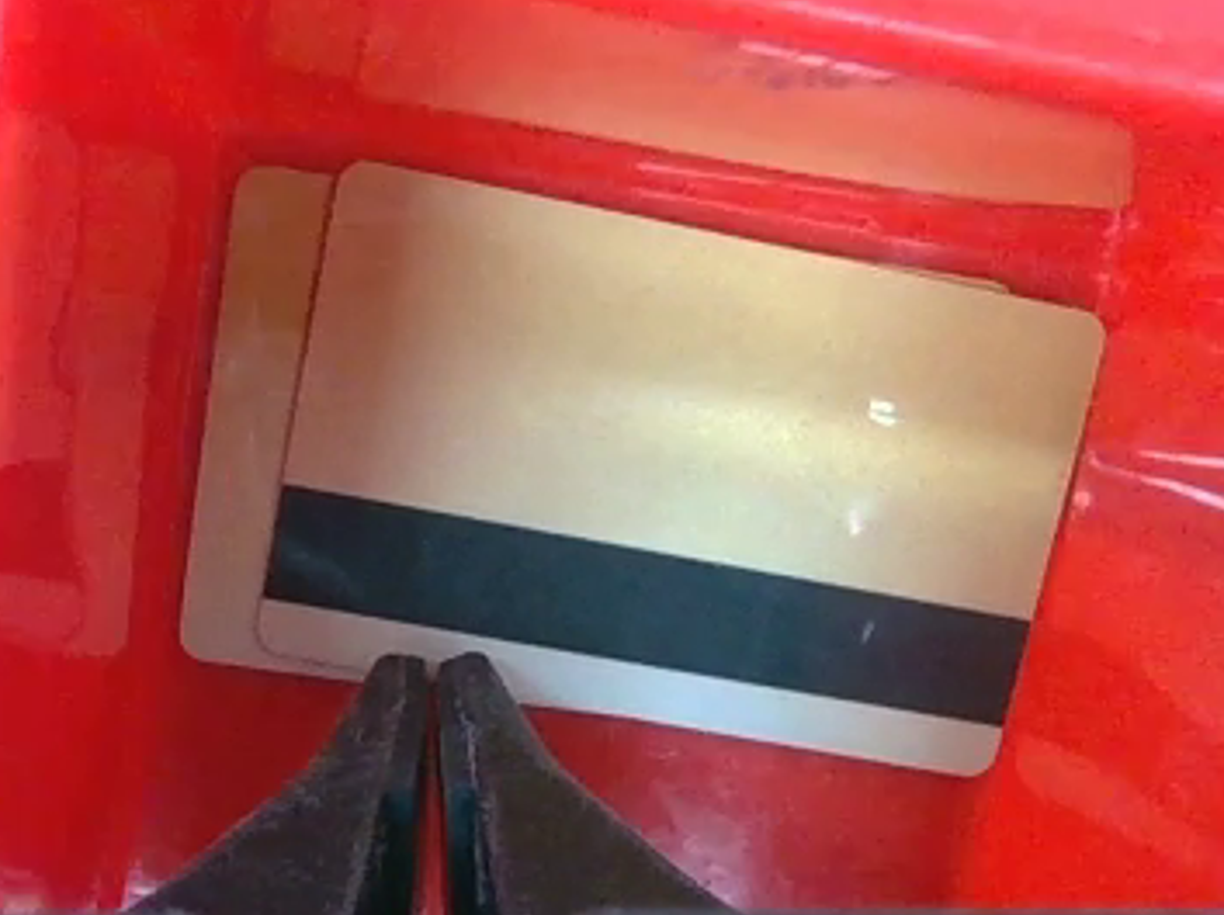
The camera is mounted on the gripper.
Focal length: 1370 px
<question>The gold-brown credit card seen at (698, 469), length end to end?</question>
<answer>About 95 millimetres</answer>
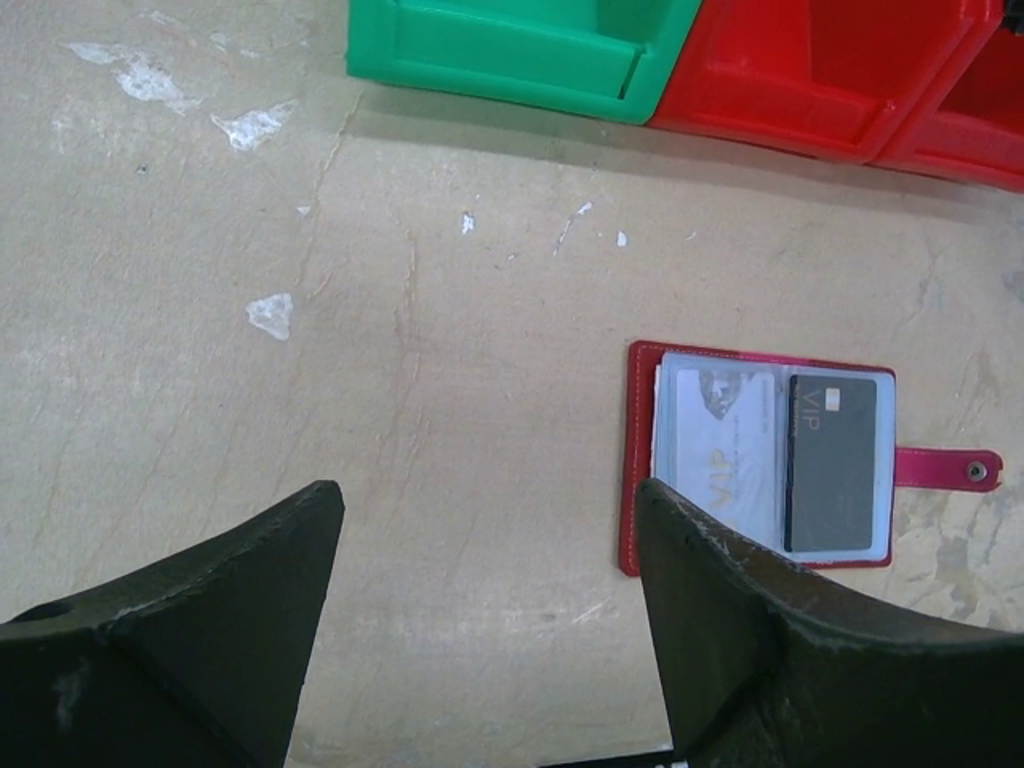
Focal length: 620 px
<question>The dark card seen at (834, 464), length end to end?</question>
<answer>About 85 millimetres</answer>
